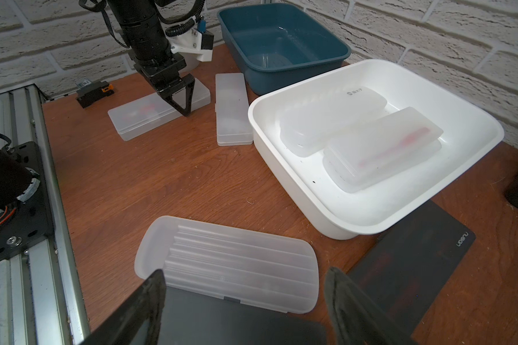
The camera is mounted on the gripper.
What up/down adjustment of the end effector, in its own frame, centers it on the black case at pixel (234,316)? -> It's 121 mm down.
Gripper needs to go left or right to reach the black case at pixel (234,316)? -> Left, that's it.
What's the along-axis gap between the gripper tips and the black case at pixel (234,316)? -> That'd be 49 mm.
